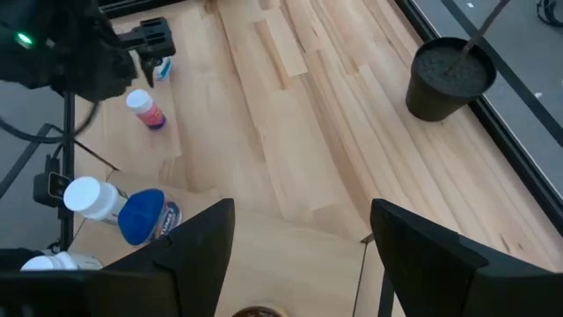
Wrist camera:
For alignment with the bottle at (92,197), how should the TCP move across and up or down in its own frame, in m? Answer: Left 0.232 m and down 0.103 m
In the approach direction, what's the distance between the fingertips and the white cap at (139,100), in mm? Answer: About 377 mm
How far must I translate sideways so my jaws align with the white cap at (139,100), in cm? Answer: Left 24.2 cm
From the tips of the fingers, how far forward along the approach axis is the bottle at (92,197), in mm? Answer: About 203 mm
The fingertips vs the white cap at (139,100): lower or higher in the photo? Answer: Lower
